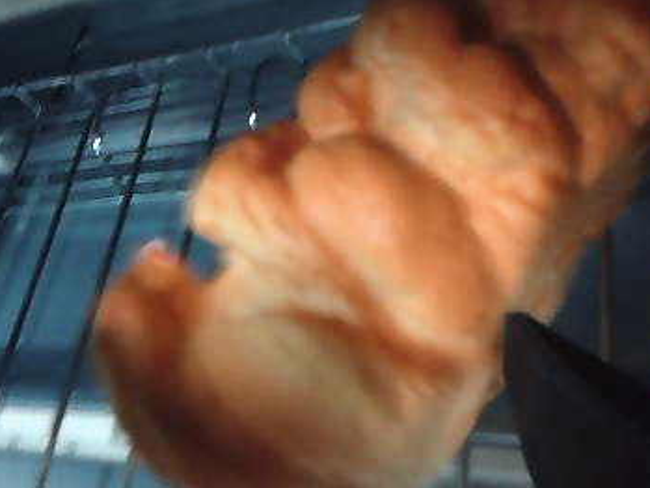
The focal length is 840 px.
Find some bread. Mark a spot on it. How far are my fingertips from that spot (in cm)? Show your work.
Where the fingertips would meet: pixel (250, 344), depth: about 12.3 cm
Bread: pixel (416, 239), depth: about 11.3 cm
Forward = object depth - fingertip depth = 11.3 - 12.3 = -1.0 cm
Right of the fingertips: about 2.2 cm
Down from the fingertips: about -1.7 cm
Total distance = sqrt(forward^2 + right^2 + down^2) = sqrt((-1.0)^2 + 2.2^2 + (-1.7)^2) = 3.0 cm
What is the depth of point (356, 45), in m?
0.128
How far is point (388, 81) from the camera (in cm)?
12.1
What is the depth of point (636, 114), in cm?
12.3
